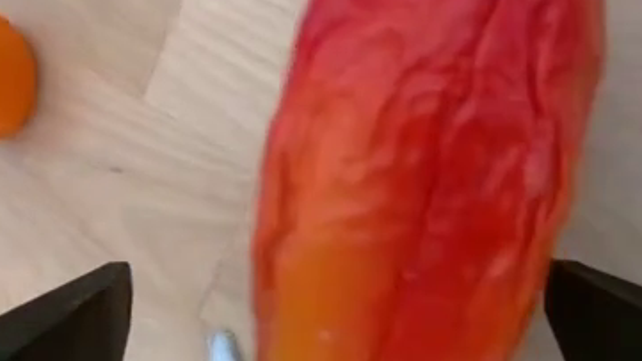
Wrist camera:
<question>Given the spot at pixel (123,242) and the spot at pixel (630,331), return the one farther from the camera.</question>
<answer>the spot at pixel (123,242)</answer>
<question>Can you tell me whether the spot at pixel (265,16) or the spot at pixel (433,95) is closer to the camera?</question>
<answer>the spot at pixel (433,95)</answer>
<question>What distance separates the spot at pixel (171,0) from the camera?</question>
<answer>about 0.167 m</answer>
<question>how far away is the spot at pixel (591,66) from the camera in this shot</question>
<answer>about 0.085 m</answer>
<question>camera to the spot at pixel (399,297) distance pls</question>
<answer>about 0.086 m</answer>
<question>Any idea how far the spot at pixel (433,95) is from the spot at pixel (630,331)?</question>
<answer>about 0.045 m</answer>
